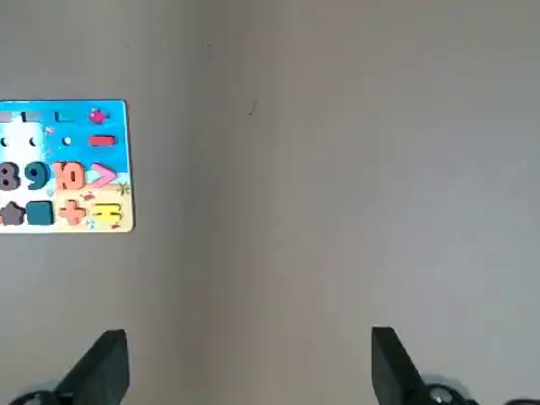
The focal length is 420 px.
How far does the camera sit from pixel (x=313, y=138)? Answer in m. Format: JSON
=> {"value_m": 0.551}
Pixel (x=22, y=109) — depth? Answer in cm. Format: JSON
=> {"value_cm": 55.4}
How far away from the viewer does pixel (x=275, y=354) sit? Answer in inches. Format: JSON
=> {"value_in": 24.4}
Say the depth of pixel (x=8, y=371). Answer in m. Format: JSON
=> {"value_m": 0.637}
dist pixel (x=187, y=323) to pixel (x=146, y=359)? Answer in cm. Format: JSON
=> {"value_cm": 8.6}
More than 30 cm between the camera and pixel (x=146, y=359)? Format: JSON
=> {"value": true}
